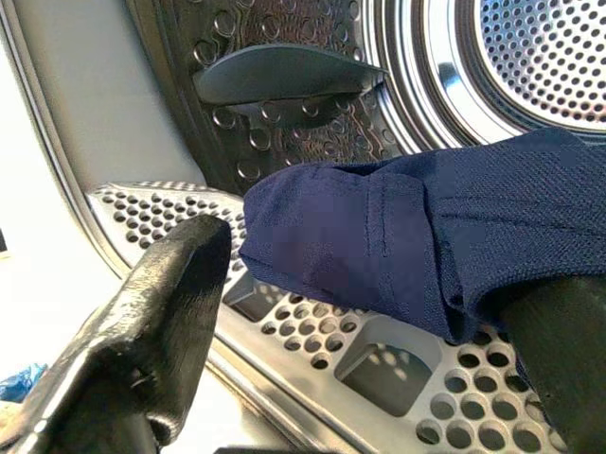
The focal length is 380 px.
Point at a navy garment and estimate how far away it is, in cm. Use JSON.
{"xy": [409, 236], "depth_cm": 10.5}
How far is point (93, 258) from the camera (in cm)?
16.7
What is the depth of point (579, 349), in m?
0.063
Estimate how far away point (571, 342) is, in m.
0.064
